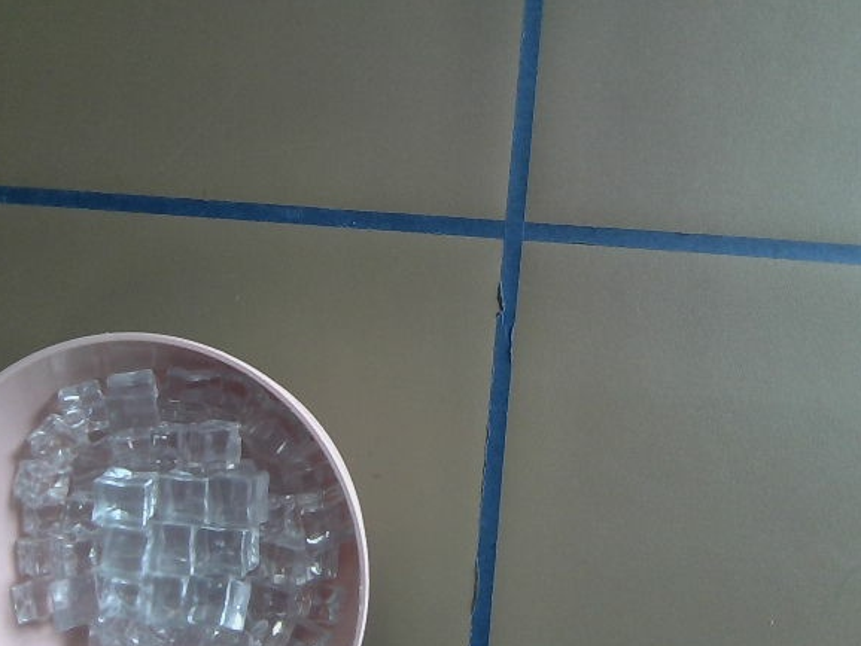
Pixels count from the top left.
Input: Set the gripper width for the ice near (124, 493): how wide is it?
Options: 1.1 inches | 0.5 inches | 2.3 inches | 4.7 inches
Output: 1.1 inches
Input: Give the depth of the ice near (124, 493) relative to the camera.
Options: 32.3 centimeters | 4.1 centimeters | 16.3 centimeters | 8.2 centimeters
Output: 32.3 centimeters
